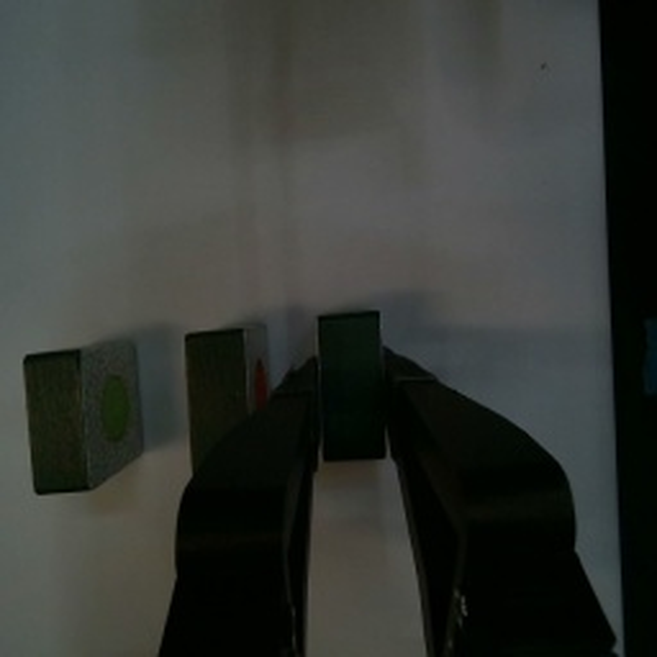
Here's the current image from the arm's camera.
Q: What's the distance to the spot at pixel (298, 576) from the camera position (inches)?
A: From the lens, the spot at pixel (298, 576) is about 4.0 in away.
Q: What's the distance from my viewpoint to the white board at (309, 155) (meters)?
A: From the viewpoint of this photo, the white board at (309, 155) is 0.169 m away.
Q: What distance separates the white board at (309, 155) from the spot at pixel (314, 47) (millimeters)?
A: The spot at pixel (314, 47) lies at a distance from the white board at (309, 155) of about 33 mm.
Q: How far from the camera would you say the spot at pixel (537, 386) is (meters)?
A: The camera is separated from the spot at pixel (537, 386) by 0.163 m.
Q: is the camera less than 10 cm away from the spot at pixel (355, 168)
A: Nope.
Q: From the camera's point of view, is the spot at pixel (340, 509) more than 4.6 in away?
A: Yep.
